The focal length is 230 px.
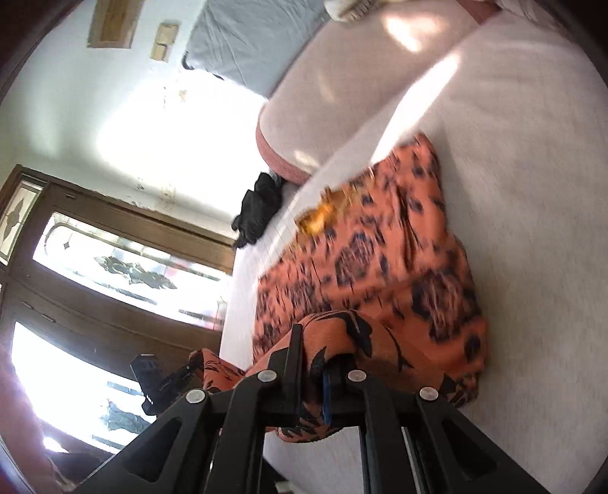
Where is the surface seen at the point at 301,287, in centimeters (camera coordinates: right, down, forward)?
(-1.2, 3.4, 39.4)

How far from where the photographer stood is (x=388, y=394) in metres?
0.06

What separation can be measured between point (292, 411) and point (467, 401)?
153 millimetres

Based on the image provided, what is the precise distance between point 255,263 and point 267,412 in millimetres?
718

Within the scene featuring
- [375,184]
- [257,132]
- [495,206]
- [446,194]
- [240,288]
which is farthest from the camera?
[240,288]

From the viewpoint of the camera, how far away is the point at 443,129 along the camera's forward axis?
0.753 ft

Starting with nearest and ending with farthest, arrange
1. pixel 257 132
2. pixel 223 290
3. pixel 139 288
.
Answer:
pixel 257 132 → pixel 139 288 → pixel 223 290

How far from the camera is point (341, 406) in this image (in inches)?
2.55

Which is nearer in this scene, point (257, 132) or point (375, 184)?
point (375, 184)

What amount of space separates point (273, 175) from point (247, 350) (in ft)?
1.81

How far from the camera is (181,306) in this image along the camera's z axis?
1195mm

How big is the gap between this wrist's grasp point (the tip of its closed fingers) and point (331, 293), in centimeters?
18.3

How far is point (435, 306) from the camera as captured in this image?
0.591 ft

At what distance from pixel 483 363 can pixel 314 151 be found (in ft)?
1.95

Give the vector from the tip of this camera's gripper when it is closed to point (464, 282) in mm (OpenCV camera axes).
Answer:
(121, -24, 25)

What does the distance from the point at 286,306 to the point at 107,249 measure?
132.7cm

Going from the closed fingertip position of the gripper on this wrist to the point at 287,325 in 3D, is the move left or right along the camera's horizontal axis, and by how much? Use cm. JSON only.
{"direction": "left", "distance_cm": 3.9}

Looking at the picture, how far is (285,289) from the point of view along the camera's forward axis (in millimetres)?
442

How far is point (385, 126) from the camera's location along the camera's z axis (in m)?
0.36

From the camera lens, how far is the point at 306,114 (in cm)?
48.7

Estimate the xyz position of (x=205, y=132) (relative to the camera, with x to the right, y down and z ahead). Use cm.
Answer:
(-45.8, -59.6, 83.6)

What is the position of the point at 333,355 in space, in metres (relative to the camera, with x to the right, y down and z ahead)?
(0.010, 0.034, 0.086)

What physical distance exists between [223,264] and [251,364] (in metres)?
1.00

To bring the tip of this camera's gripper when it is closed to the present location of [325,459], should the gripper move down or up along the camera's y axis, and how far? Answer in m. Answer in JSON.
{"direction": "down", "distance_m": 0.206}

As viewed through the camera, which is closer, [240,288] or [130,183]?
[240,288]

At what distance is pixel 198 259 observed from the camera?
1.33 metres

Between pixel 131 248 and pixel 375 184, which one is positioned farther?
pixel 131 248
